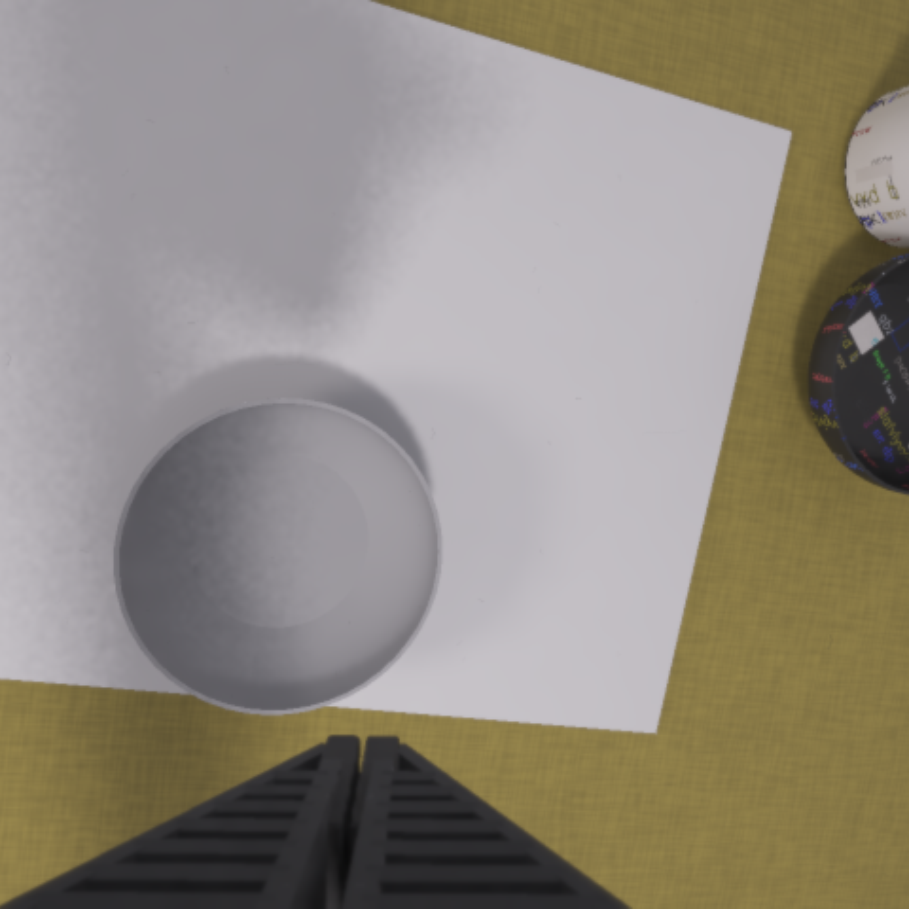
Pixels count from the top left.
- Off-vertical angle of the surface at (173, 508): 55°
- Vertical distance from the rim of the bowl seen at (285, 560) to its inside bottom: 2.9 cm
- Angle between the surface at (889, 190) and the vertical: 0°
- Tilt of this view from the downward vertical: 17°
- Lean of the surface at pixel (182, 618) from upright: 51°
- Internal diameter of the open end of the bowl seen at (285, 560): 12.0 cm
